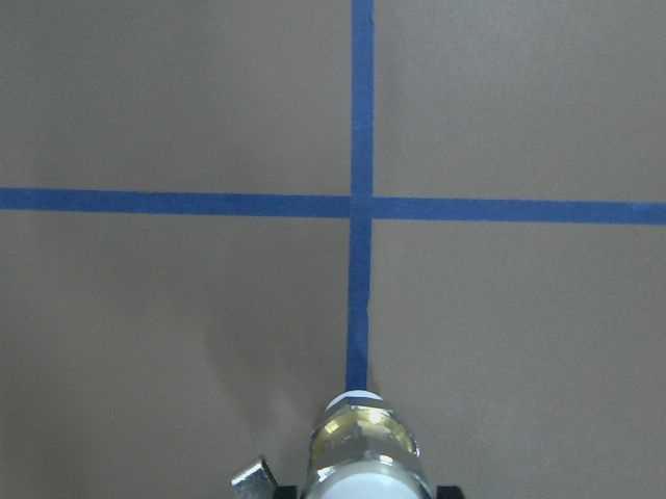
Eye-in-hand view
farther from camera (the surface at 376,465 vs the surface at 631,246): The surface at 631,246.
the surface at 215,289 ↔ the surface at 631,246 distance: 19cm.
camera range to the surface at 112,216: 22cm.
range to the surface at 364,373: 22cm.
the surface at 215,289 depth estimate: 22cm.
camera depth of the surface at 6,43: 22cm.
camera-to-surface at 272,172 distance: 22cm.
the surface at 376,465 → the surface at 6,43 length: 24cm.
